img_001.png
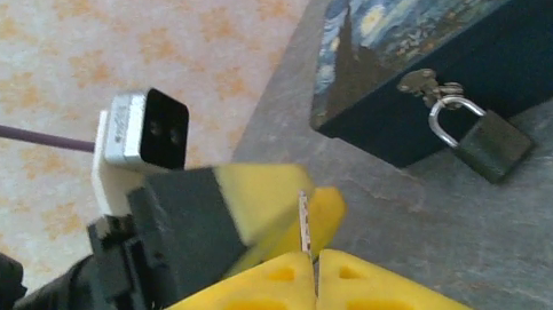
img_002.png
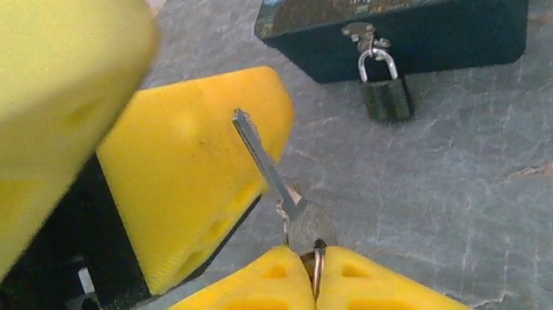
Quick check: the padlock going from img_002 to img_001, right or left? right
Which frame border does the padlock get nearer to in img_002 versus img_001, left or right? left
